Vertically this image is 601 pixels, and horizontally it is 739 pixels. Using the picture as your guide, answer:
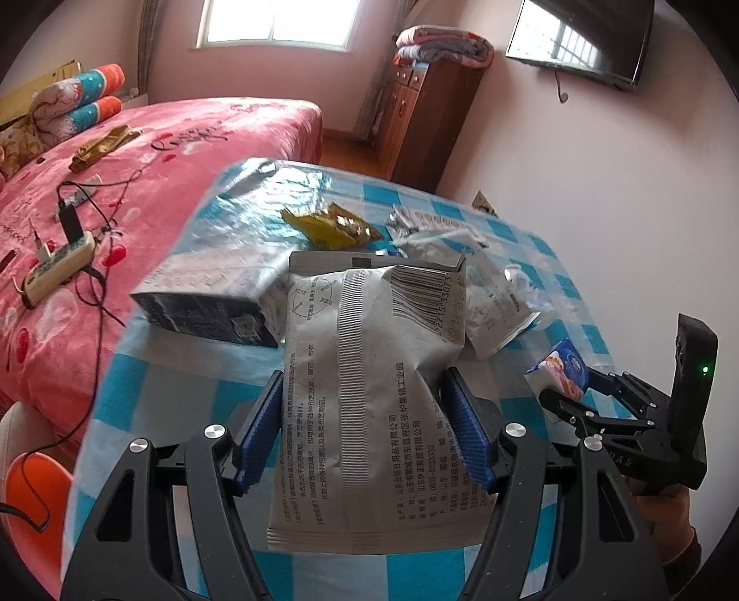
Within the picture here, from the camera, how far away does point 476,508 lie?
0.08 m

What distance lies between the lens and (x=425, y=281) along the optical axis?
119 mm

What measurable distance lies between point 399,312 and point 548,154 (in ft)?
3.34

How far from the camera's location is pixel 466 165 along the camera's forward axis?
4.256 ft

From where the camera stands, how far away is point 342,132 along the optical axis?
2.27m

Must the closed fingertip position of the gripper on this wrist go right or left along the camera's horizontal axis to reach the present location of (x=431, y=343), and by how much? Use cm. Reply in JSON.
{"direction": "right", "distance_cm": 2.5}

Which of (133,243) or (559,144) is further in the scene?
(559,144)

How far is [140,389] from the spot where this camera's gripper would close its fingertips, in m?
0.16

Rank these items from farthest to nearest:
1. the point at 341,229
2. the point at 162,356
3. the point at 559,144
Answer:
the point at 559,144 > the point at 341,229 > the point at 162,356

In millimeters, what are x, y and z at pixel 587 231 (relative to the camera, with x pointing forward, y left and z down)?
(600, -625, -198)

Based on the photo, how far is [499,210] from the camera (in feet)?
3.37

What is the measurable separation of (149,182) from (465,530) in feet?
2.50

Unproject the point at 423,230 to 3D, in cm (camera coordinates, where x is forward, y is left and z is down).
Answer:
(29.2, -6.2, -7.6)

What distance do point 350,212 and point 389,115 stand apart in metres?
1.91

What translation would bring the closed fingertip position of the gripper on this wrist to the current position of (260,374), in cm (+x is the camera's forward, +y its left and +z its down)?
(5.2, 7.2, 1.6)

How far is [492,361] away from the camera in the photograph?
0.25 metres

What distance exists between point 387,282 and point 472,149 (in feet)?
4.86

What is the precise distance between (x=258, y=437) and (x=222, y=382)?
0.369ft

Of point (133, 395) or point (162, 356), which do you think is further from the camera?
point (162, 356)

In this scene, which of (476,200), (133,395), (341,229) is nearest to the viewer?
(133,395)

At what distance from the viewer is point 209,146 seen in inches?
24.58

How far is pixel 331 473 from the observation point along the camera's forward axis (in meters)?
0.09

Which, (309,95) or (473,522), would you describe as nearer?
(473,522)

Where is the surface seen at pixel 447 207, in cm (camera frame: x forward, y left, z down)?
(44.0, -13.6, -15.7)

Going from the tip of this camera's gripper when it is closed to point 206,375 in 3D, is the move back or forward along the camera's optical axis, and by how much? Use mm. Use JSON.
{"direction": "forward", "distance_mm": 38}

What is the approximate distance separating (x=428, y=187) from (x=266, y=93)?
1.72 meters

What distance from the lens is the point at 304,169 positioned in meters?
0.40
